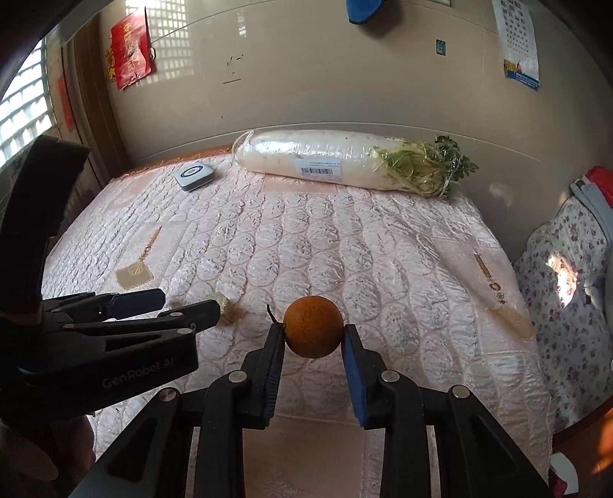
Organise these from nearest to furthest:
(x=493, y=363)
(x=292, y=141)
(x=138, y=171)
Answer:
1. (x=493, y=363)
2. (x=292, y=141)
3. (x=138, y=171)

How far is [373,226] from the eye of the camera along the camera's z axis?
0.232m

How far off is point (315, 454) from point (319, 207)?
24.0 centimetres

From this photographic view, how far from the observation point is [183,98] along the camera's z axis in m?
0.480

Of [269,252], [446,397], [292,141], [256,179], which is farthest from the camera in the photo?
[256,179]

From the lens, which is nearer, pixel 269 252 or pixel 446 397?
pixel 446 397

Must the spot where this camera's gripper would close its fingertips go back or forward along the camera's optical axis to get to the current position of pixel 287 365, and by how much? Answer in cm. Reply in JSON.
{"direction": "forward", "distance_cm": 2.1}

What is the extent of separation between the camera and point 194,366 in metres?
0.091

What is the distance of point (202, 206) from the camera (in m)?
0.295

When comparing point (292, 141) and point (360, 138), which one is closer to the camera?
point (360, 138)

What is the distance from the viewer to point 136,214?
312 millimetres

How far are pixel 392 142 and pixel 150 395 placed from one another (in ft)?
1.133

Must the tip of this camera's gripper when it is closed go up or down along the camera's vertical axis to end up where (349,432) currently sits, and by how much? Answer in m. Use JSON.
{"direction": "down", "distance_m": 0.060}

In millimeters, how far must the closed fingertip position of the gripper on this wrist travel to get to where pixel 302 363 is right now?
33

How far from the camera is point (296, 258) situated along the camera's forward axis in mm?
215

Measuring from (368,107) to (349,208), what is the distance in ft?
1.509

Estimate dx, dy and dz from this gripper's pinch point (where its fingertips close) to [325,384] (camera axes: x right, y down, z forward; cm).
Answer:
(1.0, 3.6, 1.1)

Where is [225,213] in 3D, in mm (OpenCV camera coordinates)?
(-103, -73, 275)

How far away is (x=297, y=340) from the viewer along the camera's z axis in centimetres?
10.9

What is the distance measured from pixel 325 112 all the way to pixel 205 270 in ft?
1.815

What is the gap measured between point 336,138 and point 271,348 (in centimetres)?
25.2

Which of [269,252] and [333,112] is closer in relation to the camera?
[269,252]

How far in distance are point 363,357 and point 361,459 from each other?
0.078 metres

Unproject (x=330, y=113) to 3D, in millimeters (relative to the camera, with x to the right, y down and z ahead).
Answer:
(60, -428, 533)

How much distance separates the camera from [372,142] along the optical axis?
23.6 centimetres

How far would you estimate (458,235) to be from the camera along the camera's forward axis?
216 millimetres

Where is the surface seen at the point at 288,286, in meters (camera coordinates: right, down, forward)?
(-0.016, 0.012, 0.194)
